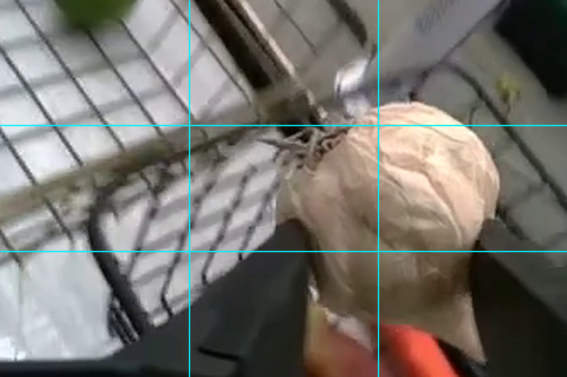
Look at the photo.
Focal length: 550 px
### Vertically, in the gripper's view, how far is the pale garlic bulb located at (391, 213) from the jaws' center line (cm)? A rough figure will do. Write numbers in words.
one centimetre up

